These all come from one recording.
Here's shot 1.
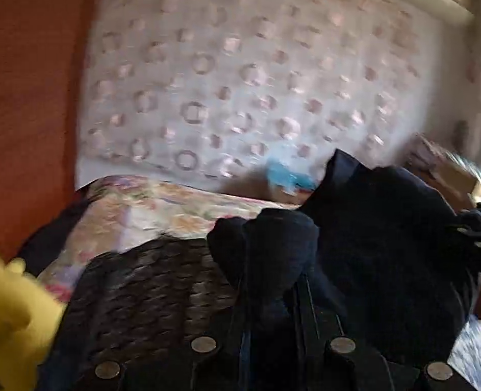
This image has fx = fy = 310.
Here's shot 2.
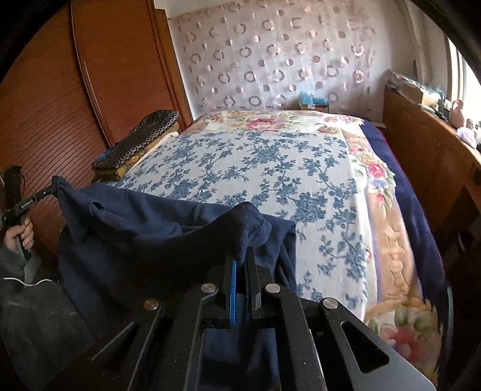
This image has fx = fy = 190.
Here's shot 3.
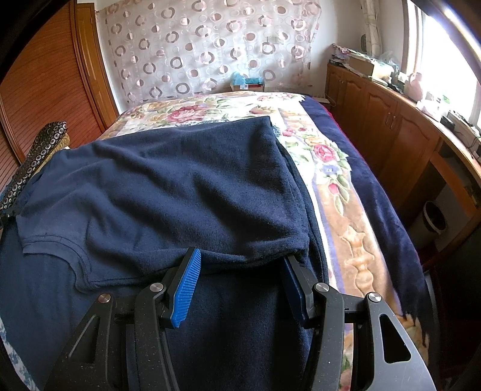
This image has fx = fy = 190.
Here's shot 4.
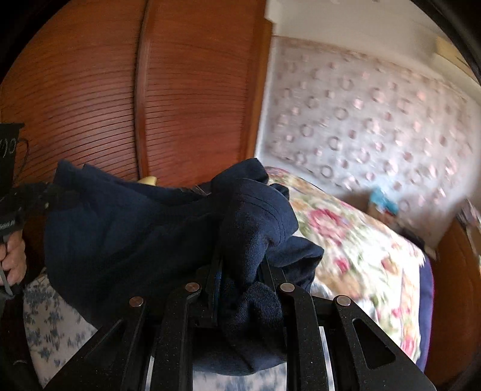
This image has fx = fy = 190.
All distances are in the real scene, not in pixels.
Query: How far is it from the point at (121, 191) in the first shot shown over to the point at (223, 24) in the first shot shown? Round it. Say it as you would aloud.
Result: Four feet
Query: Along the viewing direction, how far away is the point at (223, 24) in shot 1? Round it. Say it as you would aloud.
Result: Six feet
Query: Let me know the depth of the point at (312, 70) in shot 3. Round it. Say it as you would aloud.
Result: Five feet
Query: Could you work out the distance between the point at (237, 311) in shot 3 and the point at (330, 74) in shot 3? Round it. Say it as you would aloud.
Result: Seven feet
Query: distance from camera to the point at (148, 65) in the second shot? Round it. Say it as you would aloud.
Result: Three feet
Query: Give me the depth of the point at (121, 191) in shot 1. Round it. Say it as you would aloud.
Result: Four feet
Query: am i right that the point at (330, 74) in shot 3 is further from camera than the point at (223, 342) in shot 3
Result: Yes
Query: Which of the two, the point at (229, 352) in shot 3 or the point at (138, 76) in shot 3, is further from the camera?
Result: The point at (138, 76) in shot 3
